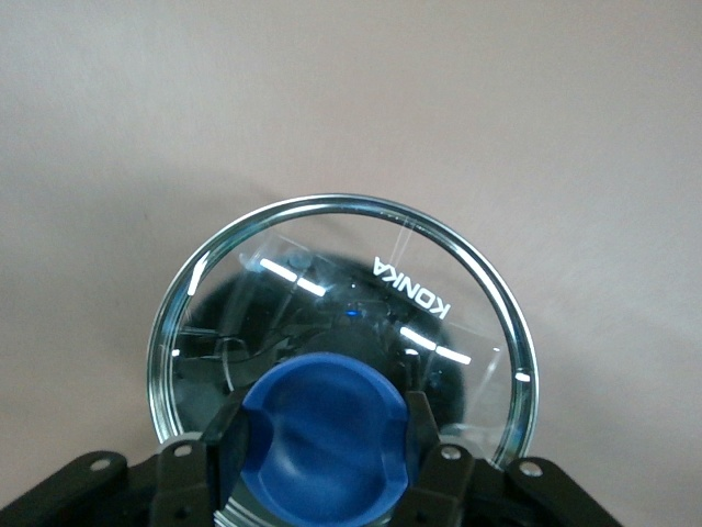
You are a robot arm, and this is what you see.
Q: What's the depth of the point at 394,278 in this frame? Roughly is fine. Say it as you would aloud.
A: One hundred seventy-nine millimetres
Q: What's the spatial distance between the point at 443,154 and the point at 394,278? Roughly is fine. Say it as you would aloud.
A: One hundred sixty-six millimetres
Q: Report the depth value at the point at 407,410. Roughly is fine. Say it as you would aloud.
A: One hundred forty-five millimetres
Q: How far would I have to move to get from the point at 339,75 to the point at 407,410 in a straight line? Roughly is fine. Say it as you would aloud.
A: Two hundred forty-nine millimetres
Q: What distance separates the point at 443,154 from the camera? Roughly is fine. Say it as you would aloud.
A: Three hundred twelve millimetres
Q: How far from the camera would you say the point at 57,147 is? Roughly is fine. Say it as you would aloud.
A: Three hundred seven millimetres
